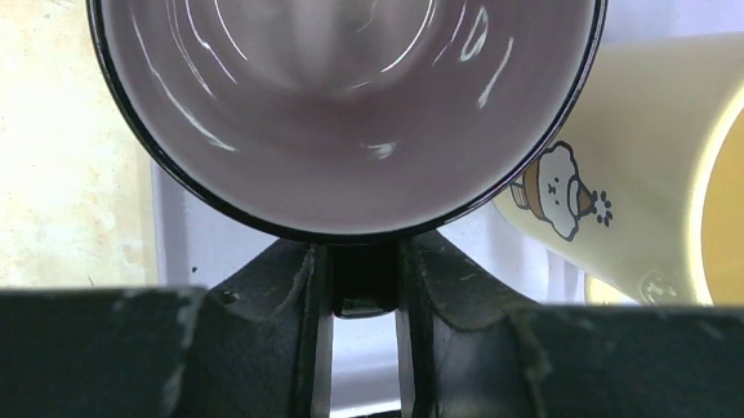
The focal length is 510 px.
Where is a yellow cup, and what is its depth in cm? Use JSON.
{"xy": [647, 191], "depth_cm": 11.1}
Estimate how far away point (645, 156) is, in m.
0.11
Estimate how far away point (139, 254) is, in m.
0.17
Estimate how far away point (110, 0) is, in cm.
8.3
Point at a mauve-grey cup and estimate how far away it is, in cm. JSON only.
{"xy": [347, 17], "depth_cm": 13.2}
